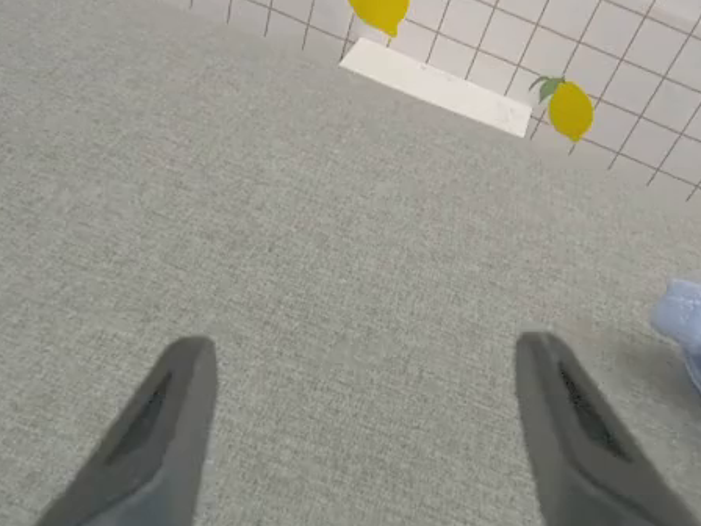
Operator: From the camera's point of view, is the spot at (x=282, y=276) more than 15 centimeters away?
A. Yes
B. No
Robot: A
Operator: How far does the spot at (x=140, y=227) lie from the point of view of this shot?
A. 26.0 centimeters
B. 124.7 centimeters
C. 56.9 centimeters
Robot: A
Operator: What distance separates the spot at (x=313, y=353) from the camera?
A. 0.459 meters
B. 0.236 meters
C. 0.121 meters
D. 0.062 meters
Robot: B
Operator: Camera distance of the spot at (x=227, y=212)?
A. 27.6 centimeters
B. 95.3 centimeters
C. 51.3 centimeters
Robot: A
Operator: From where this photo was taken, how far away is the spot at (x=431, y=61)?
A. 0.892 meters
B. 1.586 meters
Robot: A
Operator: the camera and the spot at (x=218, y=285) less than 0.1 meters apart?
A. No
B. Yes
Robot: A
